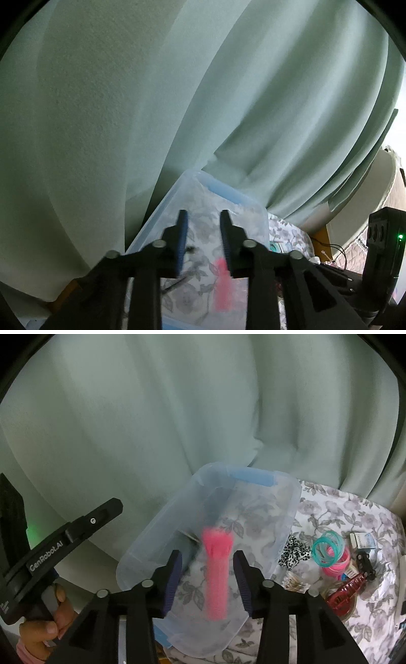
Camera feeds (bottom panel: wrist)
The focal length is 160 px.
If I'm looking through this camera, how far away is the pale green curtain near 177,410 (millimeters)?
roughly 310 millimeters
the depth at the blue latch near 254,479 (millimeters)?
roughly 285 millimeters
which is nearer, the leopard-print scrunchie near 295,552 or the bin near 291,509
the bin
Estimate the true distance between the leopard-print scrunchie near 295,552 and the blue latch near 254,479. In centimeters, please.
roughly 16.7 centimeters
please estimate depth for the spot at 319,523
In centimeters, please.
roughly 32.1 centimeters
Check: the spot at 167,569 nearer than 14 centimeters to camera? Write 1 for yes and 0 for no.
1
